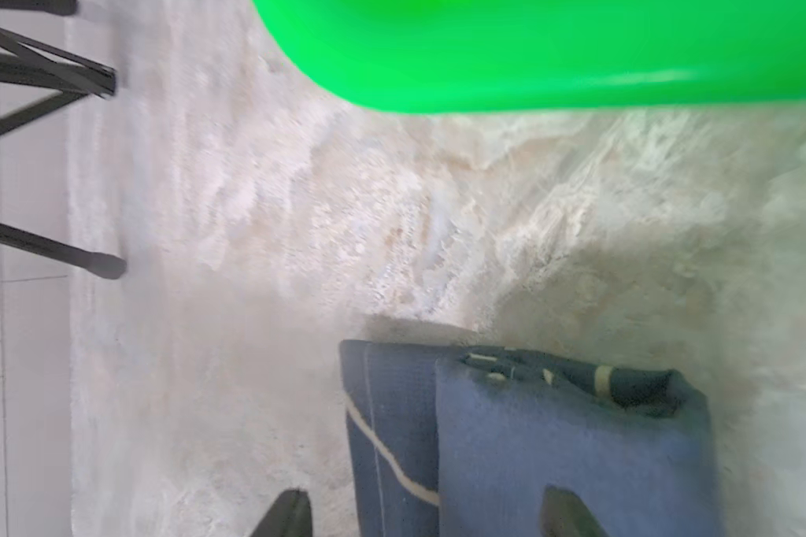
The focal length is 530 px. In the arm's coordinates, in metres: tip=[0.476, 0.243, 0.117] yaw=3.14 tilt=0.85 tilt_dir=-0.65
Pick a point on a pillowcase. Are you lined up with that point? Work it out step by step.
Pillowcase: pixel (575, 447)
Going straight down, the gripper lands at: (616, 391)
Gap right in the image ≈ -0.006 m
Gap up in the image ≈ -0.013 m
Image right, in the arm's axes = (cos(yaw), sin(yaw)) = (cos(3.14), sin(3.14)) = (-1.000, 0.002)
Image up, in the arm's axes = (-sin(yaw), cos(yaw)) = (-0.002, -1.000)
Move = gap right * image right + gap up * image up = -0.006 * (-1.000, 0.002) + (-0.013) * (-0.002, -1.000) = (0.006, 0.013) m
New position = tip + move = (0.476, 0.243) + (0.006, 0.013) = (0.482, 0.256) m
Distance to move = sqrt(0.006^2 + 0.013^2) = 0.014 m
Lined up (within 0.02 m)? 0.014 < 0.02, so yes
